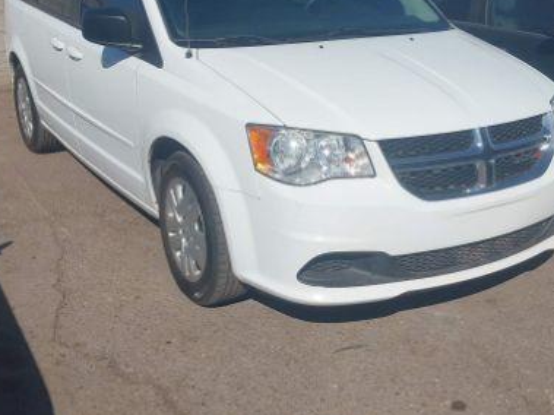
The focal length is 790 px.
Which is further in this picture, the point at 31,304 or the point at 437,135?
the point at 31,304

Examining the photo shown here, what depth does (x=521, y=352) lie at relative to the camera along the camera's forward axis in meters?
3.52

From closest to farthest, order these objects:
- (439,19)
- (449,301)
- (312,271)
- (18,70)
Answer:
(312,271), (449,301), (439,19), (18,70)

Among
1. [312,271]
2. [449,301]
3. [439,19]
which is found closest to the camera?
[312,271]

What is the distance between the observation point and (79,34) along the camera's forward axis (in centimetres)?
486

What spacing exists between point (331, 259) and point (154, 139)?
1211 mm

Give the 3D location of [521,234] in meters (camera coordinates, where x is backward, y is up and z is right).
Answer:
(-3.67, -0.13, 1.14)

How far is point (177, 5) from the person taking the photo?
4075 mm

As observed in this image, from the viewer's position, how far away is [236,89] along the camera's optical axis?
3.47 metres

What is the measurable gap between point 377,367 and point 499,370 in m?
0.52

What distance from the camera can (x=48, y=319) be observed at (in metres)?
3.92

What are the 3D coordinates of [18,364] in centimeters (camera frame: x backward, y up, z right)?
(-352, -68, -113)

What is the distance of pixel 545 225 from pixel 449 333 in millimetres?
716

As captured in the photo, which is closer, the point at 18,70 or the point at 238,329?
the point at 238,329

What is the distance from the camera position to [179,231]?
13.1 feet

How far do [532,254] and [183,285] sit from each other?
5.66 ft

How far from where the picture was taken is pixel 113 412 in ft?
10.4

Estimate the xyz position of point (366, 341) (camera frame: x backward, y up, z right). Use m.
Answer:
(-3.65, -0.61, 0.41)

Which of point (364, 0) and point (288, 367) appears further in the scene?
point (364, 0)

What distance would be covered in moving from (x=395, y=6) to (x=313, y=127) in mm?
1773

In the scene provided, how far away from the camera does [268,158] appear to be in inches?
129

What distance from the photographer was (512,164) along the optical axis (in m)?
3.58

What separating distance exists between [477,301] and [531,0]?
291cm
